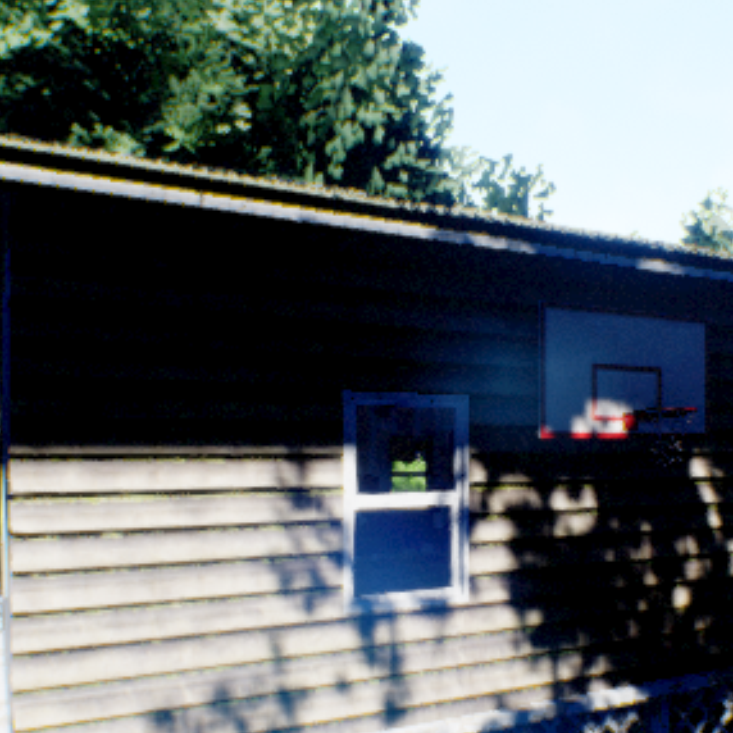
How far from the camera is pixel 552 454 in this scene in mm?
6593

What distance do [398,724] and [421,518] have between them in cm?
1134

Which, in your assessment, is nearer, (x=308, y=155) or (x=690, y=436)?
(x=690, y=436)

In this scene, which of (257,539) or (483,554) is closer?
(257,539)

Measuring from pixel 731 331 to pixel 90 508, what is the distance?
5786 millimetres

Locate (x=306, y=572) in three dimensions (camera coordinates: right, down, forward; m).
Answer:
(-0.41, 1.46, 5.67)

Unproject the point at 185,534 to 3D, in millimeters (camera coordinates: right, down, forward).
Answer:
(-1158, 1112, 5392)

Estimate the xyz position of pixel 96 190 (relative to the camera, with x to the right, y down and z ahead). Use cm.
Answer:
(-127, -81, 423)

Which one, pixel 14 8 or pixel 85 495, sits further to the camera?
pixel 14 8

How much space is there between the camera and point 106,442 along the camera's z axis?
528 cm

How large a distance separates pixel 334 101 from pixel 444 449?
1419 cm

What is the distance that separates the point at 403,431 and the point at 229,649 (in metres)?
11.9

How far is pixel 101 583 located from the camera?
516cm

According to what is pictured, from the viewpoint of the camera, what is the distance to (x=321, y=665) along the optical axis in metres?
5.64

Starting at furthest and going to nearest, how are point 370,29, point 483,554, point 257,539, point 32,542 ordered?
point 370,29 > point 483,554 > point 257,539 > point 32,542

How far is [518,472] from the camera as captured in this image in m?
6.45

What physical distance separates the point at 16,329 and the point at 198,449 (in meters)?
1.26

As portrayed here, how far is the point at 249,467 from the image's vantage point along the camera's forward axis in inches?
221

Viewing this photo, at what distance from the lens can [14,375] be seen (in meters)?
5.13

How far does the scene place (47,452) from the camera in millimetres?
5141

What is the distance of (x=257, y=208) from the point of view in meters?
4.53

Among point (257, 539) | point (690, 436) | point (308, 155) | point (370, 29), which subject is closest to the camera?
point (257, 539)

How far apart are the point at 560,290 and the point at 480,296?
0.78 m
